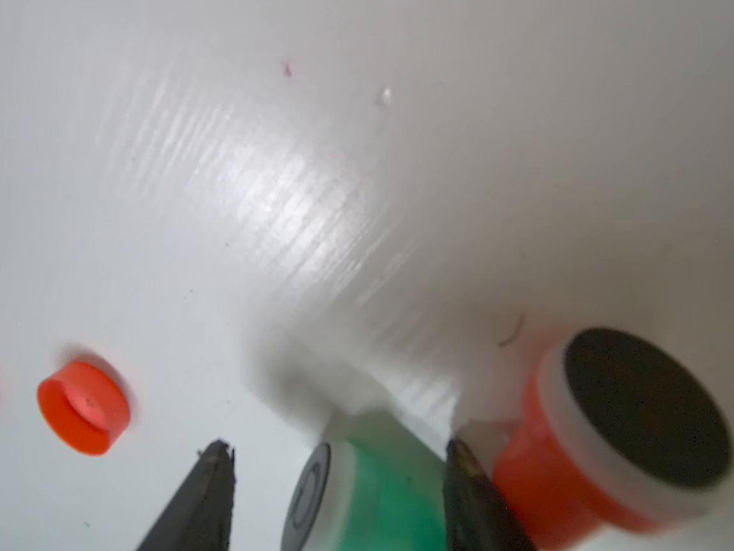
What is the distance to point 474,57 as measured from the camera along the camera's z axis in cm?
6.5

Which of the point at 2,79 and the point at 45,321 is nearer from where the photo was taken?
the point at 2,79

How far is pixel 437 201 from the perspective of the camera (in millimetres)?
76

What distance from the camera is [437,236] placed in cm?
8.0

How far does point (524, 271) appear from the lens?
7.9cm

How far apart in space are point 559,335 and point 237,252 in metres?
0.07

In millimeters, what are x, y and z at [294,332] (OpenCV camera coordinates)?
(-16, 11, 97)

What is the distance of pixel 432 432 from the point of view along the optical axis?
100mm

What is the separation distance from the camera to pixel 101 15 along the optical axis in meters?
0.07

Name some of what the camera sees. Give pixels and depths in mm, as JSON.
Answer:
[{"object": "table", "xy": [177, 117], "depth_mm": 79}]

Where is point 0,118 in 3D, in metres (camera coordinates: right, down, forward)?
(-0.082, -0.033, 0.088)

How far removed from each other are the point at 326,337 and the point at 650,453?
5.8cm

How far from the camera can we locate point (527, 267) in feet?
0.26

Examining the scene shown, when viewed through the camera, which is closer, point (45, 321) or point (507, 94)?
point (507, 94)

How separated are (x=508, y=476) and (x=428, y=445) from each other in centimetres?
2.3

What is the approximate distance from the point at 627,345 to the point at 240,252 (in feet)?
0.24

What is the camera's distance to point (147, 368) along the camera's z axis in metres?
0.11

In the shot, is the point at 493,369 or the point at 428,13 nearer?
the point at 428,13
